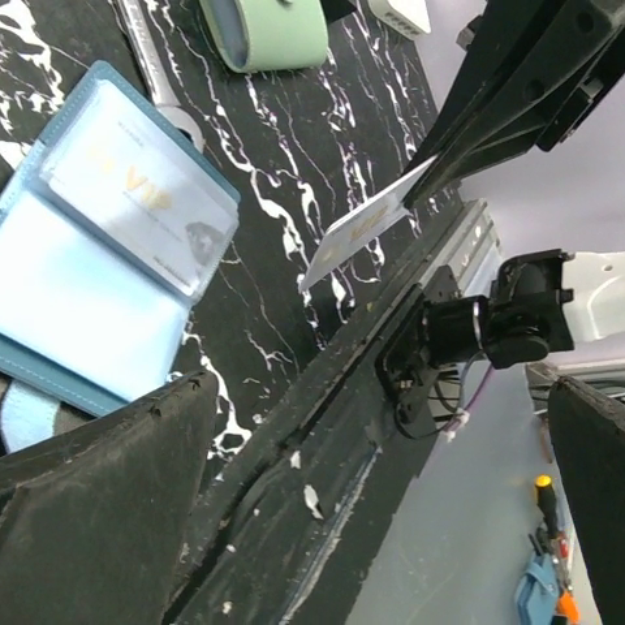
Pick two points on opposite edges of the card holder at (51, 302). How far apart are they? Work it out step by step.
Real size ≈ 10.0 cm
Edges: (3, 189), (187, 318)
Size in pixels = √((187 - 3)² + (318 - 189)²) = 225 px
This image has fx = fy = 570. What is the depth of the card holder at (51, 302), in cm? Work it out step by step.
Depth = focal length · real size / size in pixels = 570 · 10.0 / 225 = 25.3 cm
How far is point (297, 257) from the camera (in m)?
0.406
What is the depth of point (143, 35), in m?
0.313
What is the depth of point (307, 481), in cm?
38.3
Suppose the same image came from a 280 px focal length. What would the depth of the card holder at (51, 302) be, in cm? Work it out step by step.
Depth = focal length · real size / size in pixels = 280 · 10.0 / 225 = 12.4 cm
